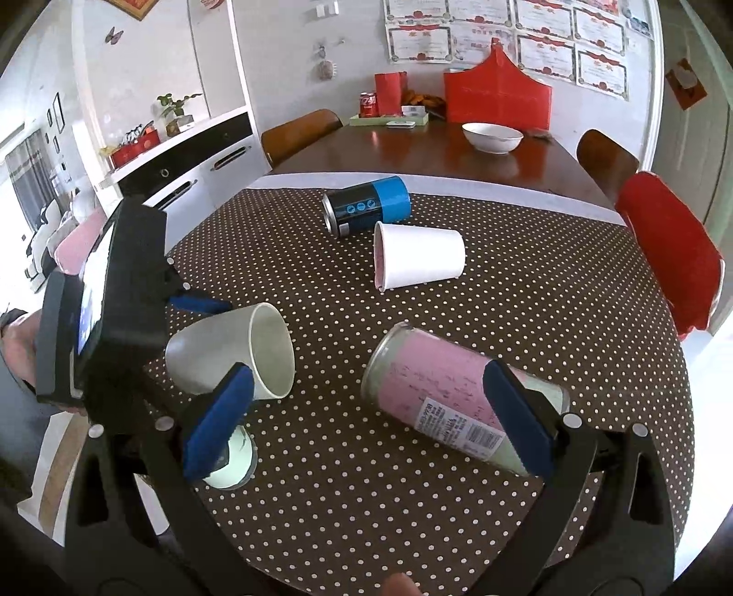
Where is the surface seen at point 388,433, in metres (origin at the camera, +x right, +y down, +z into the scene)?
(0.016, 0.116, 0.202)

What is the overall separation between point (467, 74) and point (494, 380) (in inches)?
43.02

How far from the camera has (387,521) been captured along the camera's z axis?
14.9 centimetres

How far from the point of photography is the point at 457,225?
0.392m

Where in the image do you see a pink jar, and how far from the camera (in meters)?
(458,394), 0.155 meters

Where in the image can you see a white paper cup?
(419, 262)

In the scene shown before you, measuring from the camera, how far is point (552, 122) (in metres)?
0.898

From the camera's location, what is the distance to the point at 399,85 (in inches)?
37.44

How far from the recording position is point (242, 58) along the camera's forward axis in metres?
1.091

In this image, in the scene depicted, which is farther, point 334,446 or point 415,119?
point 415,119

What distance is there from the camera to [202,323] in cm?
21.0

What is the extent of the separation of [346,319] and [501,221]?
11.17 inches

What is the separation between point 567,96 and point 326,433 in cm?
142.4

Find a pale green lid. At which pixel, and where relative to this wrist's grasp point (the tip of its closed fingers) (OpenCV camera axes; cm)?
[232,459], offset (-10.3, 9.2, 3.5)

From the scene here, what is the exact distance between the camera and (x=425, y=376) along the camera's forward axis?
0.167m

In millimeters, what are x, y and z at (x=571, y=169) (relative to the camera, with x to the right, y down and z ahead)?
(543, -312, 563)

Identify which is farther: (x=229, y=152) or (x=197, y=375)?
(x=229, y=152)

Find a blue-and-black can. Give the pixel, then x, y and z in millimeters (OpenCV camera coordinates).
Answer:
[367, 204], at (-1, -108, 364)

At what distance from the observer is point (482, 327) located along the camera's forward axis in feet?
0.865

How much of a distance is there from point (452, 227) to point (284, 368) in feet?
0.957

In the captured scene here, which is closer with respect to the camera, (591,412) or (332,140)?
(591,412)
